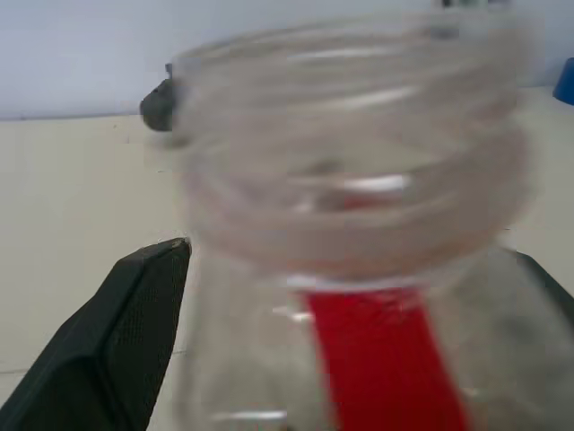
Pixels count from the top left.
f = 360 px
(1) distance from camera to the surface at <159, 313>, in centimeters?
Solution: The camera is 7.8 cm from the surface at <159, 313>.
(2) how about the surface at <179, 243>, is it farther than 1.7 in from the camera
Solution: yes
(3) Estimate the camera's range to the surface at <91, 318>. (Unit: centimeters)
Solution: Roughly 6.3 cm from the viewpoint.
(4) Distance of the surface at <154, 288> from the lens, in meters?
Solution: About 0.077 m from the camera.
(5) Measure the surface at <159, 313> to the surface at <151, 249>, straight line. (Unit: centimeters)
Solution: Close to 1.6 cm.
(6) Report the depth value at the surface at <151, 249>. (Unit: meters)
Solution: Roughly 0.084 m from the viewpoint.
